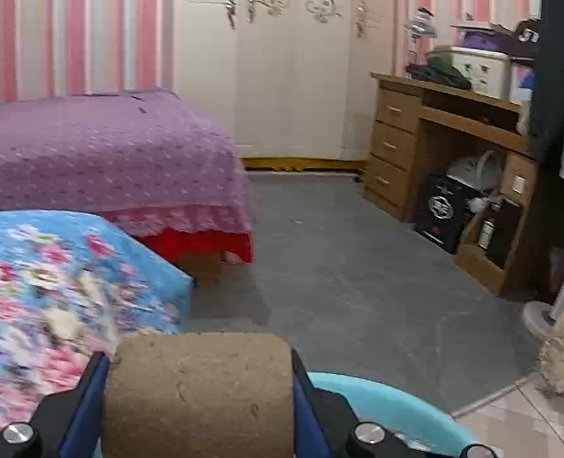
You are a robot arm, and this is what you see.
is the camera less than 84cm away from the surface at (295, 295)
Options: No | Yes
No
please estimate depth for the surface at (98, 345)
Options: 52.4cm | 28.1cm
28.1cm
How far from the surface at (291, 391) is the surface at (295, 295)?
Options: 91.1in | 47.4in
47.4in
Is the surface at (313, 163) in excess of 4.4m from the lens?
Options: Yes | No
No
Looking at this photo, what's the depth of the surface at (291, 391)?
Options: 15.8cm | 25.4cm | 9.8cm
9.8cm
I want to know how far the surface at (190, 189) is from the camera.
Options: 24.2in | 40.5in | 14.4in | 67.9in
40.5in
